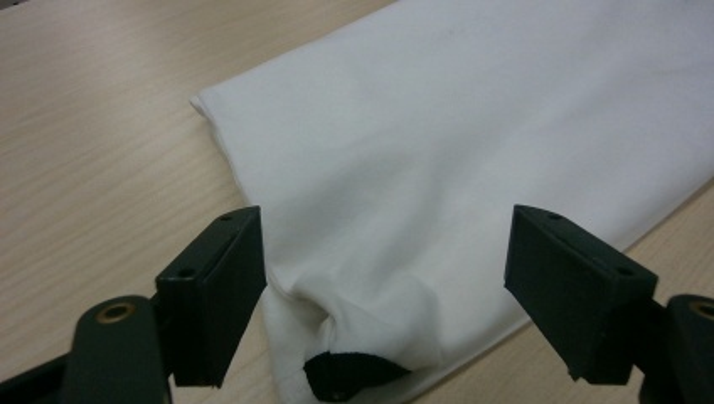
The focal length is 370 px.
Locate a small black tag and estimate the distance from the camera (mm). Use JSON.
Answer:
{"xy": [351, 371], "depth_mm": 99}

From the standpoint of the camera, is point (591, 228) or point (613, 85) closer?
point (591, 228)

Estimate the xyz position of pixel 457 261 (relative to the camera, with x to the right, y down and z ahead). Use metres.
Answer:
(0.038, 0.022, 0.135)

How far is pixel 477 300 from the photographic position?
0.127m

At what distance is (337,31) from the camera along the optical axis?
0.207 meters

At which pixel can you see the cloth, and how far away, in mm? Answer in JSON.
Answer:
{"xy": [404, 169], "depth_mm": 155}

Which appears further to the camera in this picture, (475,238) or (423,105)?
(423,105)

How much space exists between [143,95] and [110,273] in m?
0.117

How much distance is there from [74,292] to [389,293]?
4.89 inches

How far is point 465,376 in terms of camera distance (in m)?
0.116

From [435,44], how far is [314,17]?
98mm

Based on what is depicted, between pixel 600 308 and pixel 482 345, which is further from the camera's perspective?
pixel 482 345

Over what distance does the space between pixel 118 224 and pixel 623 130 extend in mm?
232

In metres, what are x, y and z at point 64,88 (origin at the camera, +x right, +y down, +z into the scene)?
(-0.180, -0.070, 0.224)

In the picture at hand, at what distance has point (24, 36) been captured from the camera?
267 mm

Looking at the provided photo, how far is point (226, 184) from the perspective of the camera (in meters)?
0.170

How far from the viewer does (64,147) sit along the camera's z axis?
7.57 inches

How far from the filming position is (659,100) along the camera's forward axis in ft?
0.576

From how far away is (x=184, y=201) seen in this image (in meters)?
0.166
